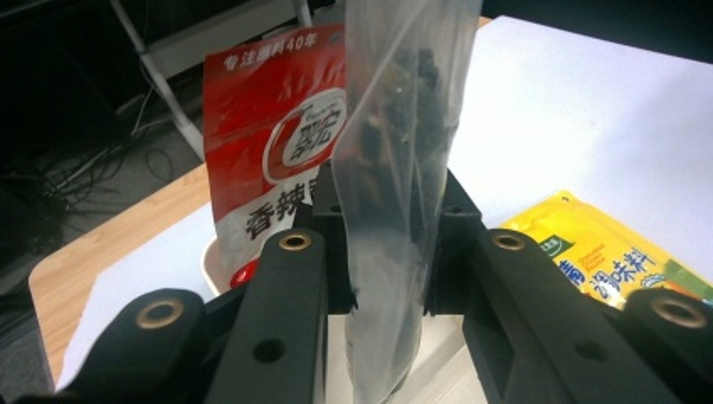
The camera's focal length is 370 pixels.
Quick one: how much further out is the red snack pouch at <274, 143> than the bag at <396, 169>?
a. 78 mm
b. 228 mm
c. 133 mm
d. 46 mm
c.

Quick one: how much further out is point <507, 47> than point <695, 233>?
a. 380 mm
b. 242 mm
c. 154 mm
b.

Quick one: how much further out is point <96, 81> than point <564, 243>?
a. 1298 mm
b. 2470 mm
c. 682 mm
a.

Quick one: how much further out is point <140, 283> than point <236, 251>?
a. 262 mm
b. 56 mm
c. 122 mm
c.

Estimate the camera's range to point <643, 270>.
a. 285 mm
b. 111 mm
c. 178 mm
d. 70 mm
a.

